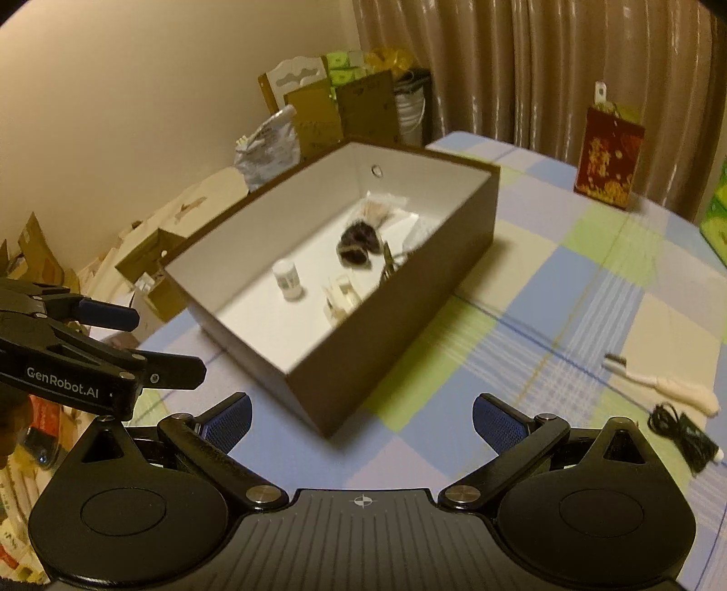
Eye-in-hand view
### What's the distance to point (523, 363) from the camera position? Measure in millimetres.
309 millimetres

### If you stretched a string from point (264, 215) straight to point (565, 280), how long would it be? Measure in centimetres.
38.6 centimetres

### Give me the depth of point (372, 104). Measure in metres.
1.159 metres

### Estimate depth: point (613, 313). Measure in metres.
0.321 metres

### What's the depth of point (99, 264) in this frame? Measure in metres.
1.178 metres

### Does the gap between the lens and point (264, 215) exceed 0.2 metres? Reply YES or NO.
YES

